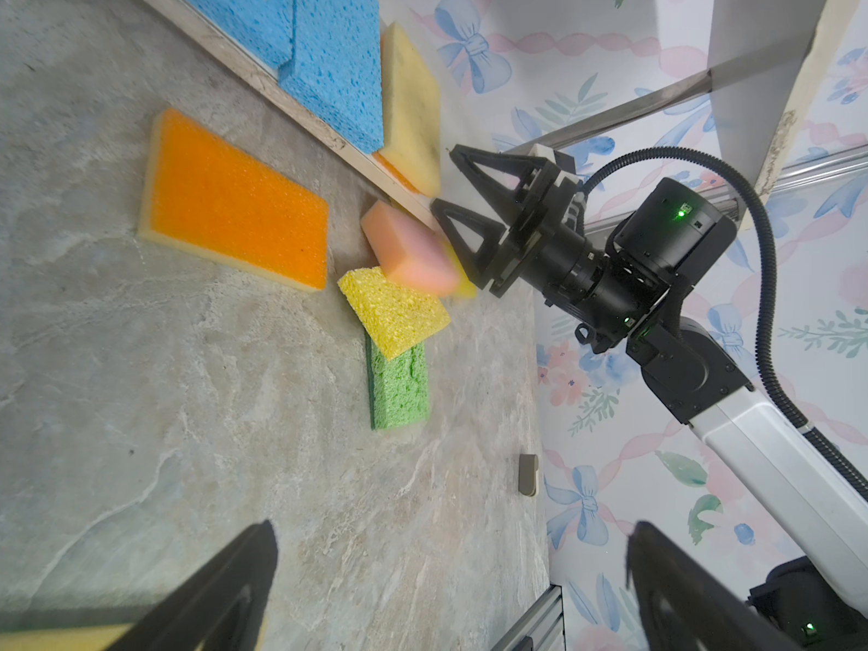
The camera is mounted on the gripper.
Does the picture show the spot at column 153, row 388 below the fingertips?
No
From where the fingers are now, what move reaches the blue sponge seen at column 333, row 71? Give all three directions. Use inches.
2.8 in to the left / 4.8 in up / 8.8 in forward
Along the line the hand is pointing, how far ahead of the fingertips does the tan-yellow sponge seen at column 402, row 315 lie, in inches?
9.5 in
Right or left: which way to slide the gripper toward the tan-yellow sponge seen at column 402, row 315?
Left
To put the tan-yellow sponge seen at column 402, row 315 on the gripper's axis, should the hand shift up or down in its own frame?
Down
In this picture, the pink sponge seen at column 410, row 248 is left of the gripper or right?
Left
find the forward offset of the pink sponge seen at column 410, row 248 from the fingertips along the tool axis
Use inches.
10.8 in
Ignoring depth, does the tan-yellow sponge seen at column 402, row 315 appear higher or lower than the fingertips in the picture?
Higher
